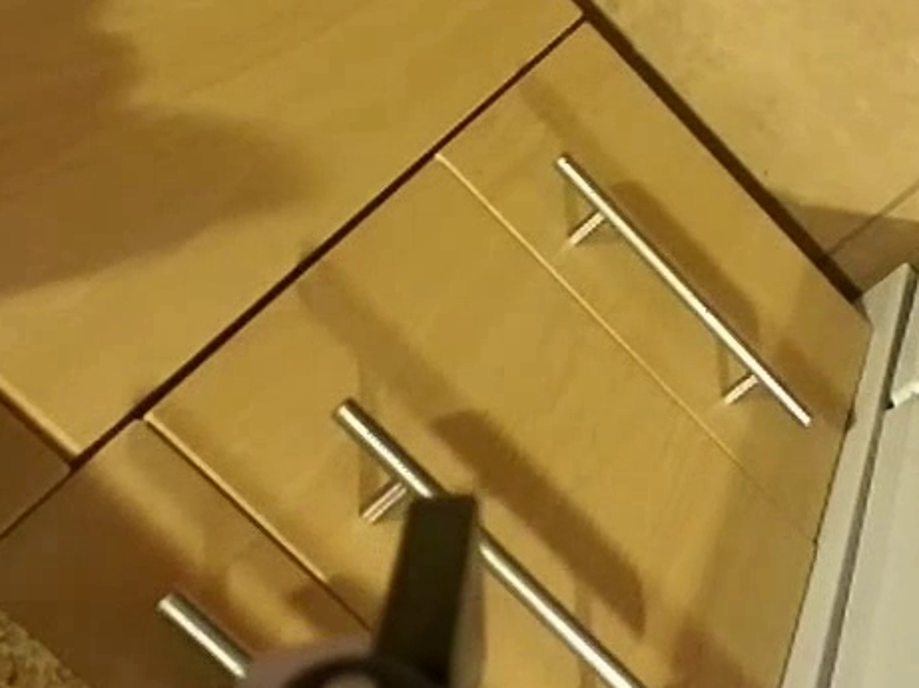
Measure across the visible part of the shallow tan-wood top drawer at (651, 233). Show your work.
Actual span ~ 30.4 cm
Edges: (514, 88), (842, 434)
Span in the image = sqrt((842 - 514)**2 + (434 - 88)**2) = 477 px
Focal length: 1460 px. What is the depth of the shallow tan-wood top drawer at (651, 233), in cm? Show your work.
Depth = focal length * actual span / span in the image = 1460 * 30.4 / 477 = 93.0 cm
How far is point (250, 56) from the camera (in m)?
0.71
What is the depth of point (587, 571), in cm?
66.5
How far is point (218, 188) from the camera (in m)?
0.63
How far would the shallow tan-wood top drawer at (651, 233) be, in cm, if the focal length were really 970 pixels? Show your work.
Depth = focal length * actual span / span in the image = 970 * 30.4 / 477 = 61.8 cm
